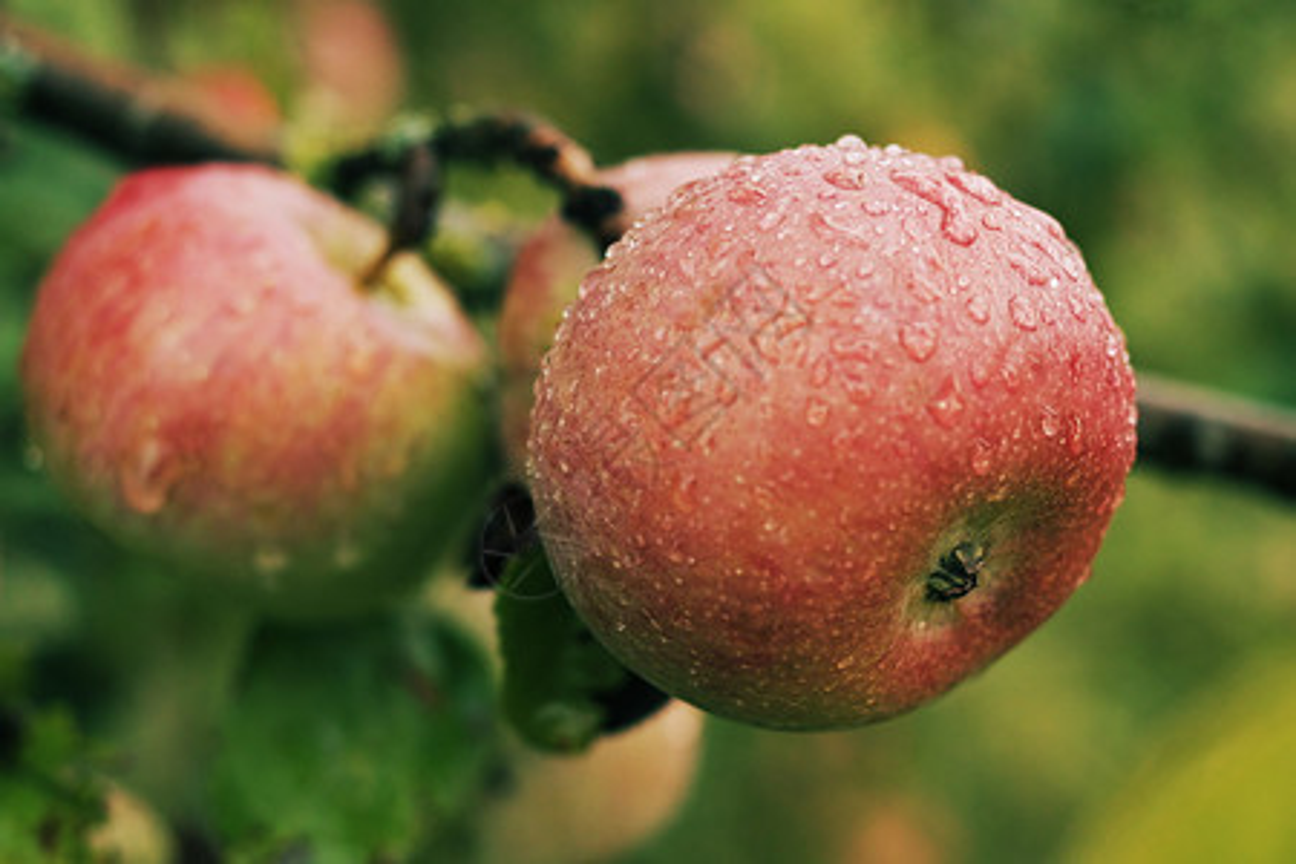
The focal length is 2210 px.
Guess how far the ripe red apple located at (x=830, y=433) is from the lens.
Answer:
Roughly 24.1 centimeters.
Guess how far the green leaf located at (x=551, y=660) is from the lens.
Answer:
Roughly 28.2 centimeters.
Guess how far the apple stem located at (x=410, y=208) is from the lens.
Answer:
Roughly 32.4 centimeters.
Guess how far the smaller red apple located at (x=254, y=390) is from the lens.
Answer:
Roughly 30.5 centimeters.
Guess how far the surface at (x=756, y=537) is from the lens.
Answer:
Roughly 24.2 centimeters.
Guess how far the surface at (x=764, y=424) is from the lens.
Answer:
Roughly 24.1 centimeters.
